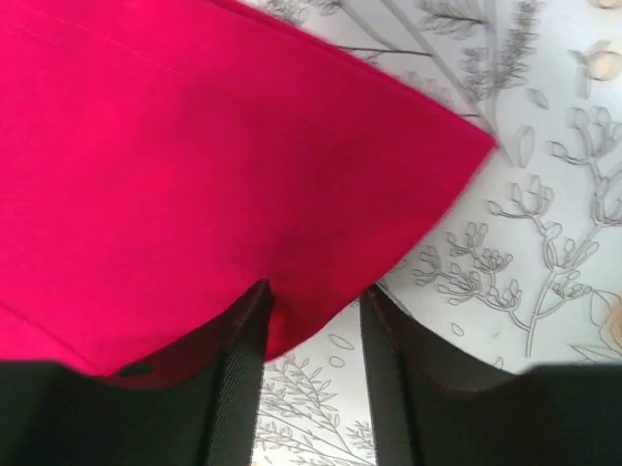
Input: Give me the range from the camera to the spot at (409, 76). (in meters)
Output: 0.11 m
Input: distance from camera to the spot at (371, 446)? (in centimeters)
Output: 20 cm
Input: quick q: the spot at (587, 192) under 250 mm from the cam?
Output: yes
